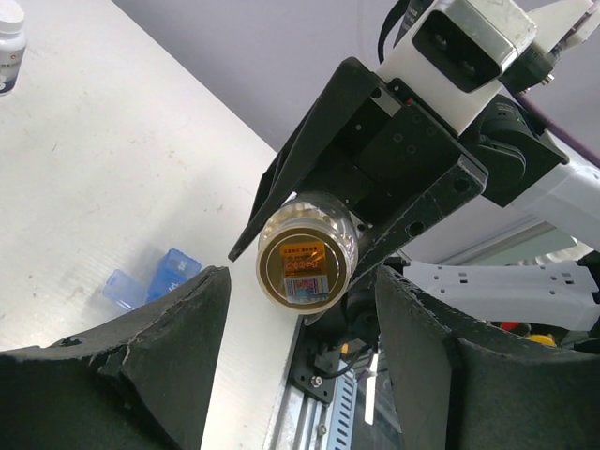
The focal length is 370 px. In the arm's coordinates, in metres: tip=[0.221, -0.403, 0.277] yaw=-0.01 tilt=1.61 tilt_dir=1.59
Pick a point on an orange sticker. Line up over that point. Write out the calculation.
Orange sticker: pixel (303, 258)
Going straight down, the gripper lands at: (285, 283)
Error right in the picture ≈ 0.000 m
Error up in the picture ≈ 0.007 m
Picture right, in the arm's axes = (cos(yaw), sin(yaw)) = (cos(-0.01), sin(-0.01)) = (1.000, -0.010)
Picture up, in the arm's axes = (-sin(yaw), cos(yaw)) = (0.010, 1.000)
Move = error right * picture right + error up * picture up = 0.000 * (1.000, -0.010) + 0.007 * (0.010, 1.000) = (0.000, 0.007) m
Goal = tip + move = (0.221, -0.403) + (0.000, 0.007) = (0.221, -0.396) m
Distance to move = sqrt(0.000^2 + 0.007^2) = 0.007 m
Lined up to begin with (within 0.02 m)? 0.007 < 0.02, so yes
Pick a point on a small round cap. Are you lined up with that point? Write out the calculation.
Small round cap: pixel (17, 19)
Going straight down, the gripper lands at: (285, 283)
Error right in the picture ≈ -0.197 m
Error up in the picture ≈ 0.255 m
Picture right, in the arm's axes = (cos(yaw), sin(yaw)) = (cos(-0.01), sin(-0.01)) = (1.000, -0.010)
Picture up, in the arm's axes = (-sin(yaw), cos(yaw)) = (0.010, 1.000)
Move = error right * picture right + error up * picture up = -0.197 * (1.000, -0.010) + 0.255 * (0.010, 1.000) = (-0.194, 0.257) m
Goal = tip + move = (0.221, -0.403) + (-0.194, 0.257) = (0.027, -0.146) m
Distance to move = sqrt((-0.194)^2 + 0.257^2) = 0.322 m
Lined up (within 0.02 m)? 0.322 >= 0.02, so no
